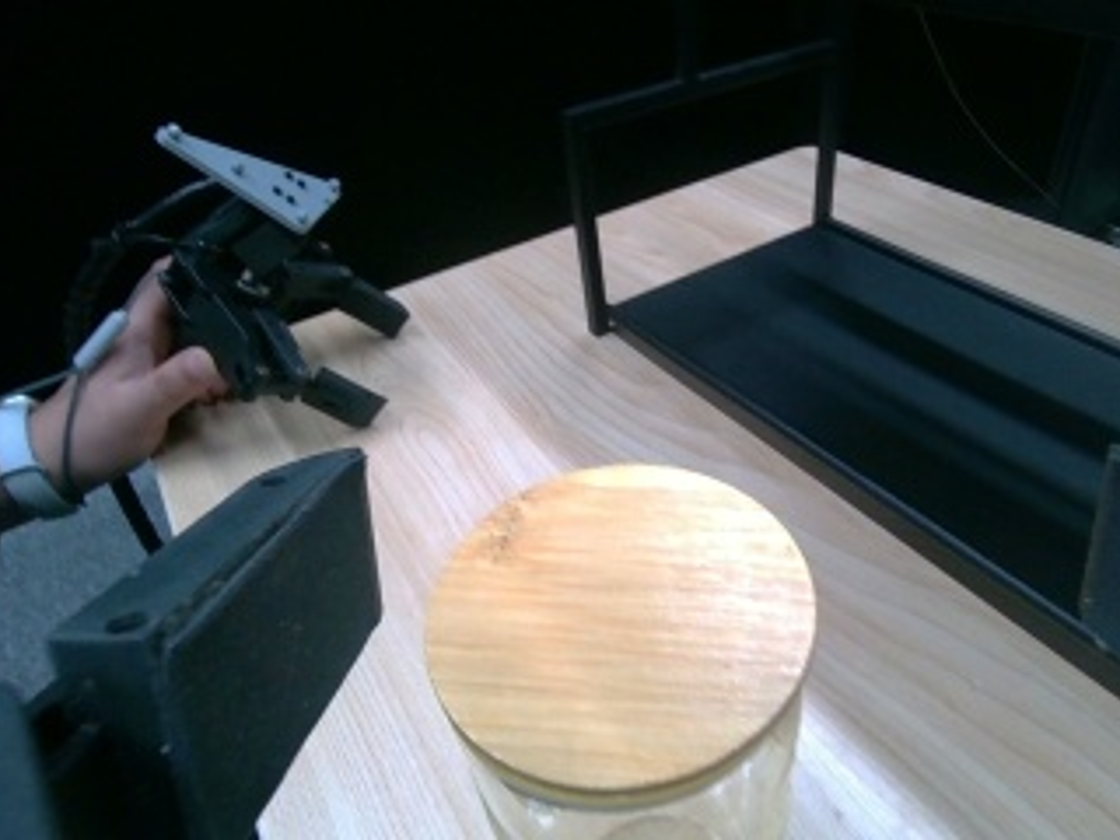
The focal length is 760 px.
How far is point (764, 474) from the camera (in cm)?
37.7
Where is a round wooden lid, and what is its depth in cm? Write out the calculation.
Pixel: (621, 621)
Edge pixels: (428, 635), (813, 635)
Size in pixels = 813 - 428 = 385 px
True size: about 6.5 cm
Depth = focal length * true size / size in pixels = 760 * 6.5 / 385 = 12.8 cm
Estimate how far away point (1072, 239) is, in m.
0.546
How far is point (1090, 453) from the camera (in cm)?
35.3
